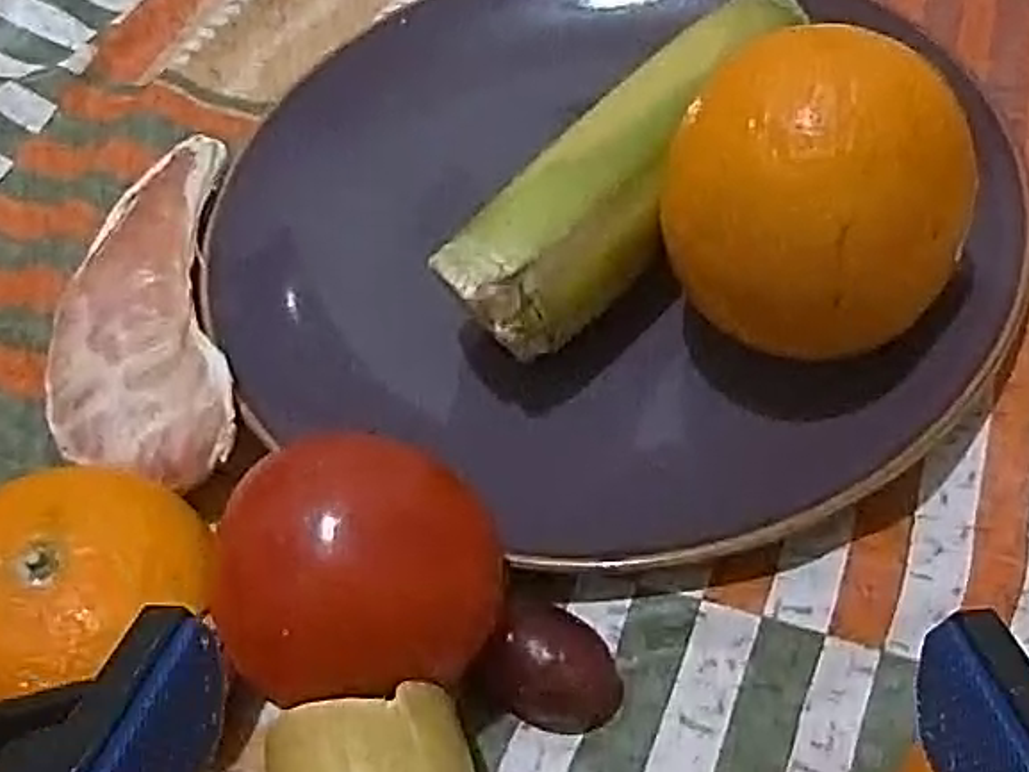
### Which is smaller in the real world: the plate seen at (650, 444) or the red tomato seen at (362, 573)?
the red tomato

### Image-space vertical direction needed to move the red tomato seen at (362, 573) onto the plate seen at (650, 444): up or down?
up

### As the image shows it, is the plate seen at (650, 444) left or right of the red tomato seen at (362, 573)?
right

